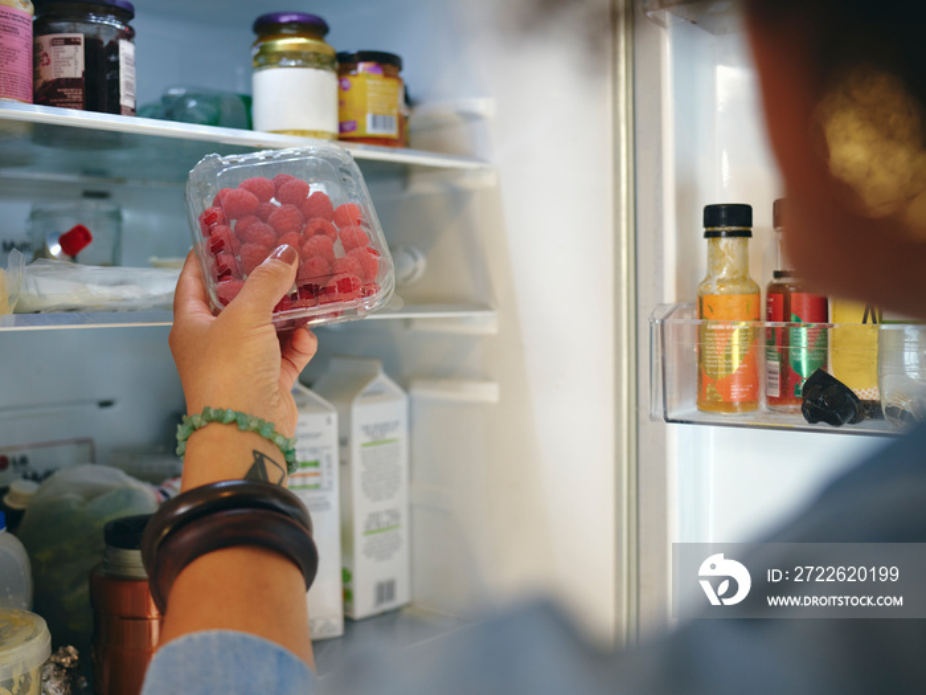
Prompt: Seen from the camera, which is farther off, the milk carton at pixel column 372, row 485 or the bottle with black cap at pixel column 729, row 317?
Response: The milk carton.

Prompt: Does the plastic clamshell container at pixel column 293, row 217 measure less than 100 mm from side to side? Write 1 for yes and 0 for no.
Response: 0

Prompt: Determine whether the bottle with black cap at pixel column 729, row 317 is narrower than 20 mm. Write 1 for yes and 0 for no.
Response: 0

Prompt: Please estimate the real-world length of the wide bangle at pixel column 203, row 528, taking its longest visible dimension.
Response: Around 97 mm.

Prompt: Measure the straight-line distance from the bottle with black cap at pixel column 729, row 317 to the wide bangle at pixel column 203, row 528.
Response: Around 427 mm.

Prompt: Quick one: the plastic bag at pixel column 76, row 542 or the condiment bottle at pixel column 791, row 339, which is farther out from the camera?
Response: The plastic bag.

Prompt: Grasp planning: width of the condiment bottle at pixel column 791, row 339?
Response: Around 42 mm.

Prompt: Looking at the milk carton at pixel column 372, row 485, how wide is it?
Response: Around 60 mm.

